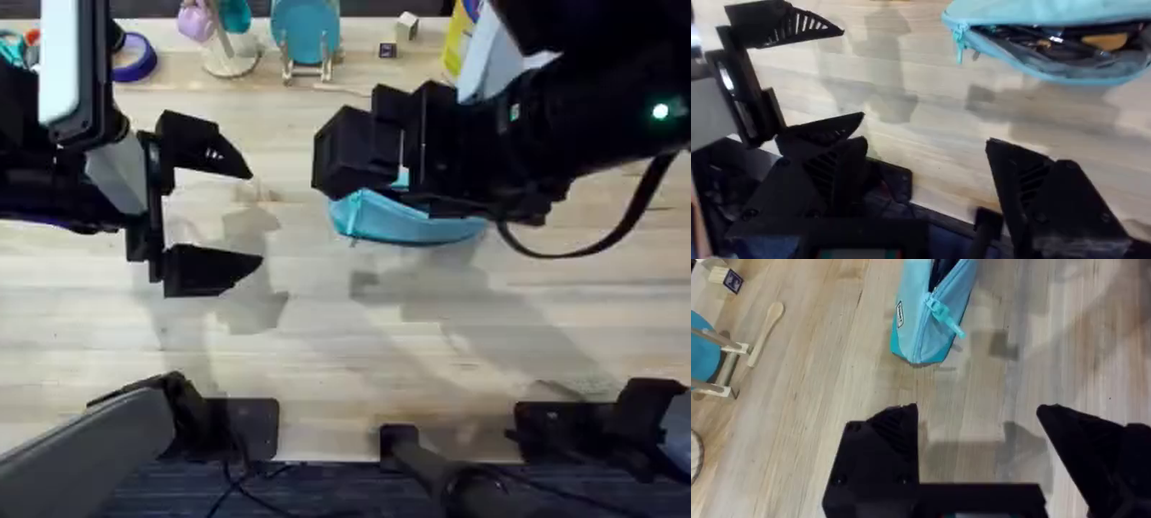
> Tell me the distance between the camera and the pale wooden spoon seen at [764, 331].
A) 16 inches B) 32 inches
A
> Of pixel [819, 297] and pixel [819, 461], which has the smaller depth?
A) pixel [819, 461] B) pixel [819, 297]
A
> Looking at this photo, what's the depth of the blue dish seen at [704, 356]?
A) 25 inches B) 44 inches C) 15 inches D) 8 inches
C
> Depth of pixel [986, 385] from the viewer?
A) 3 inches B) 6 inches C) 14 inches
C
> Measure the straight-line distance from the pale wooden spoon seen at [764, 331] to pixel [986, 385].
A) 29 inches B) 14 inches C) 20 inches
B
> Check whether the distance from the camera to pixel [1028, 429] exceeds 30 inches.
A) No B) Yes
A
